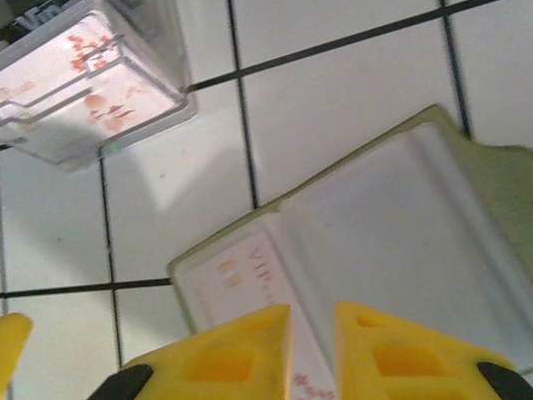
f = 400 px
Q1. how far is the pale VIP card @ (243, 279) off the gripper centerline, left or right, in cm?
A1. left by 3.1 cm

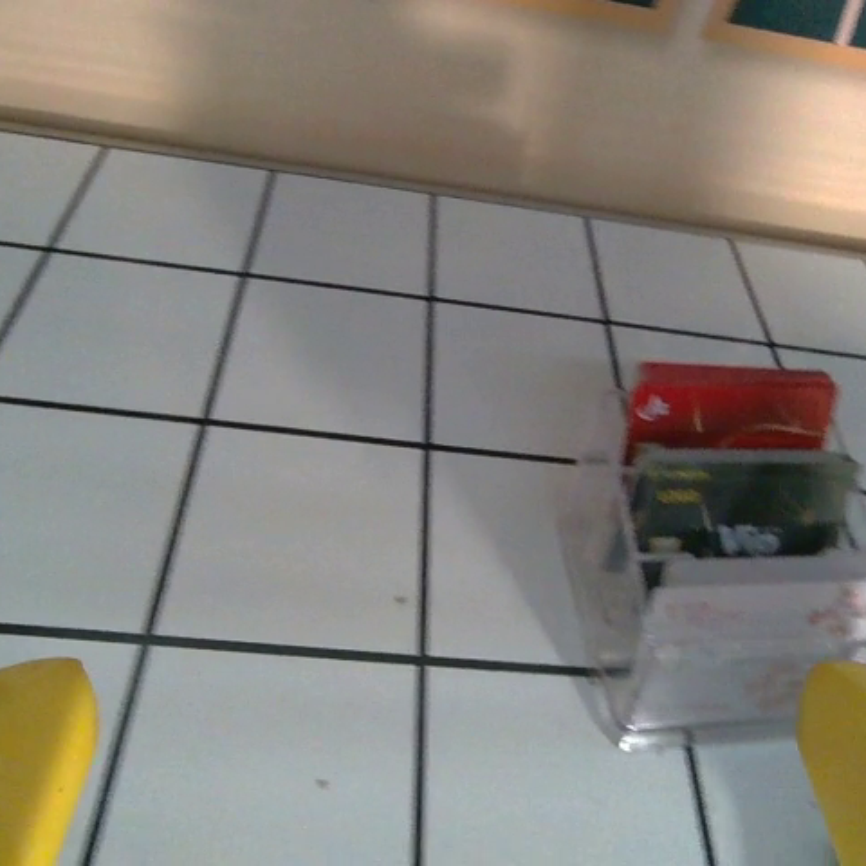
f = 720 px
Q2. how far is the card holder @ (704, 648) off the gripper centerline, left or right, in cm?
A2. right by 9.1 cm

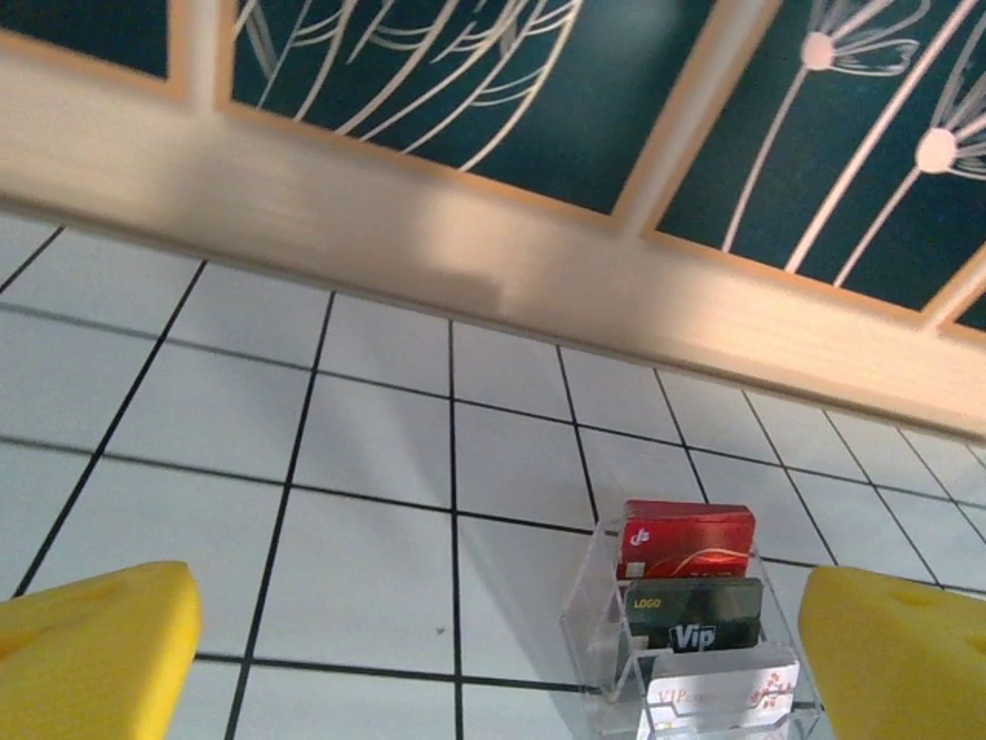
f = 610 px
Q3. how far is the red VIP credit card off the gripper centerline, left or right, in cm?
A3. right by 9.4 cm

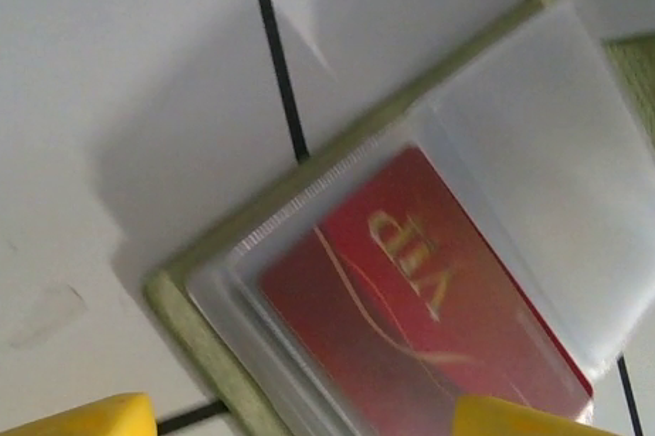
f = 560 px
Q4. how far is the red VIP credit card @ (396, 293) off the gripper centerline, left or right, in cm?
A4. right by 2.2 cm

